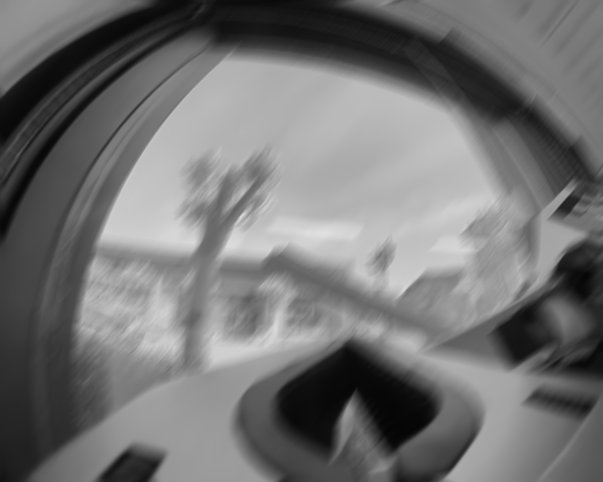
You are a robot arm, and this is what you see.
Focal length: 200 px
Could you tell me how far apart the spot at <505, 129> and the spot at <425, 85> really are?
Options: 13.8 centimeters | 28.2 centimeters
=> 28.2 centimeters
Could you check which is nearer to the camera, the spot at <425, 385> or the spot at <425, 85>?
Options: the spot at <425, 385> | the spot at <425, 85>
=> the spot at <425, 385>
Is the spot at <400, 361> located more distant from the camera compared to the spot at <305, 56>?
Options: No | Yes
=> No
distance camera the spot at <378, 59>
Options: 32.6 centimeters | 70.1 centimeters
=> 32.6 centimeters
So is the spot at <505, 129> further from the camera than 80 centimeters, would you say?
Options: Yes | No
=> No
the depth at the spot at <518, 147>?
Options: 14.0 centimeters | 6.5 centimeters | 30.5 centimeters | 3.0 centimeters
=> 30.5 centimeters
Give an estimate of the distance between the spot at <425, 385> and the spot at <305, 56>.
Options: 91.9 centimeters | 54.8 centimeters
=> 54.8 centimeters
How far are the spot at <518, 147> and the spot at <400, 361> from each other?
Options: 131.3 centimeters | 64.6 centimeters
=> 64.6 centimeters
